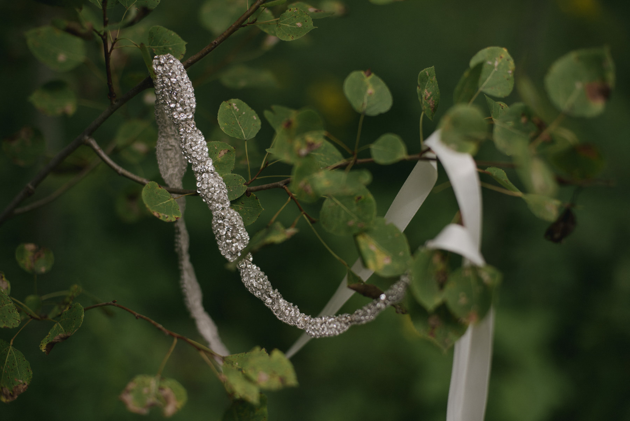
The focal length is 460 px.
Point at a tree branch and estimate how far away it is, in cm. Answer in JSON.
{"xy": [159, 326], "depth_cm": 30.1}
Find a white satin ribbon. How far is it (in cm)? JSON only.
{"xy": [393, 216], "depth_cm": 31.4}
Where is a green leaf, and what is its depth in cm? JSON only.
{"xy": [264, 368], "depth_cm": 26.5}
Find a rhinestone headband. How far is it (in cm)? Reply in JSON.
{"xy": [231, 220], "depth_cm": 30.1}
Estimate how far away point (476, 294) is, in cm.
23.2
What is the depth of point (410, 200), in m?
0.31
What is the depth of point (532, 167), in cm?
20.5
